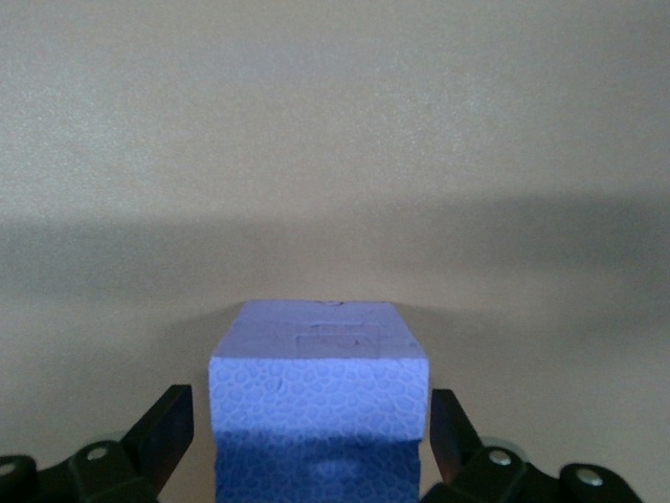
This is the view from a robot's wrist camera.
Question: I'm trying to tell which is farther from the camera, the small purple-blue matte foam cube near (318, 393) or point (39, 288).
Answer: Point (39, 288).

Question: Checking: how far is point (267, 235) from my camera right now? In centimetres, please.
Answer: 15.7 cm.

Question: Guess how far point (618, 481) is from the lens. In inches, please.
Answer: 3.8 in.

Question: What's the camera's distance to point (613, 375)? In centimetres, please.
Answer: 17.6 cm.

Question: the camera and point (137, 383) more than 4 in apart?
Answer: Yes.

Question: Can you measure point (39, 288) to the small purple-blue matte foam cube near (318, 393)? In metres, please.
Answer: 0.122 m.

